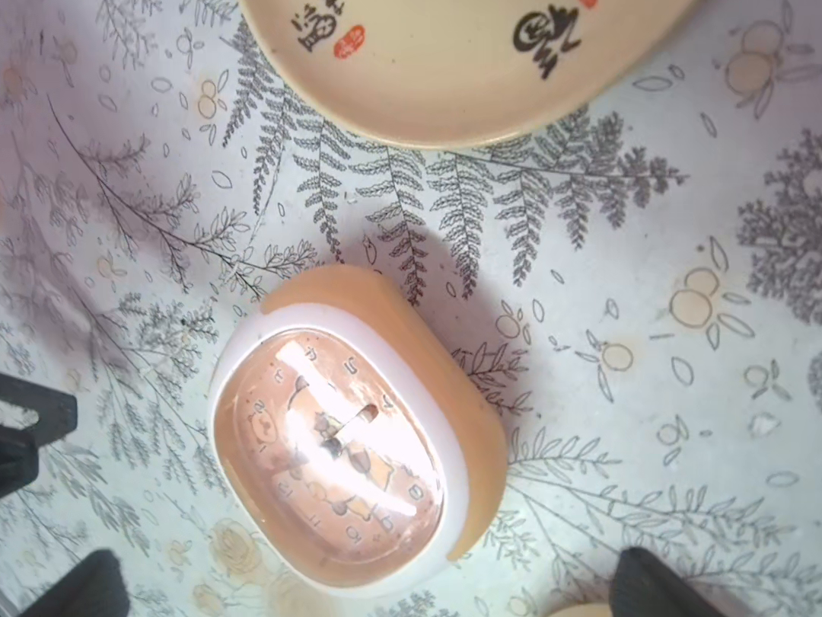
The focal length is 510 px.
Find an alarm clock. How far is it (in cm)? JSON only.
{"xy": [354, 426], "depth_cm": 17.0}
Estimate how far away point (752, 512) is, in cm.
15.3
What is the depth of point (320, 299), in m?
0.15
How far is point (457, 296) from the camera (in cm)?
17.7
